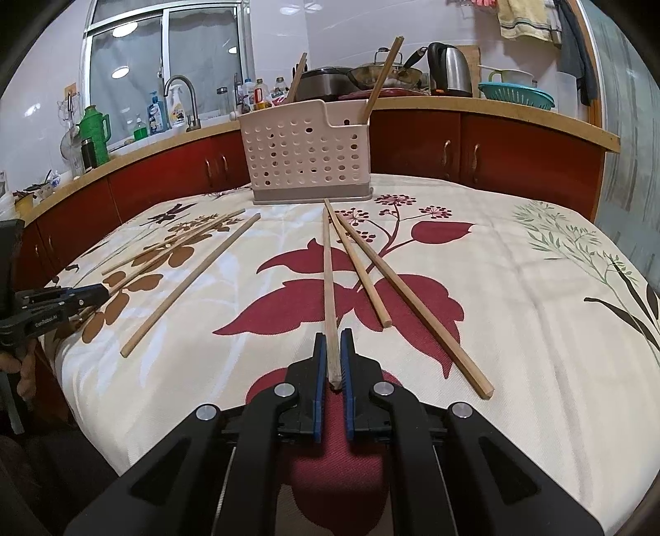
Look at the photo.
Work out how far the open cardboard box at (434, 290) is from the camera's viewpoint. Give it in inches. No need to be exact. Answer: Not found.
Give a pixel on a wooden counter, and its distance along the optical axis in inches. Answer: (495, 103), 15in
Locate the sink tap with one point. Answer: (194, 108)
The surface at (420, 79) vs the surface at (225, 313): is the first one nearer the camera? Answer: No.
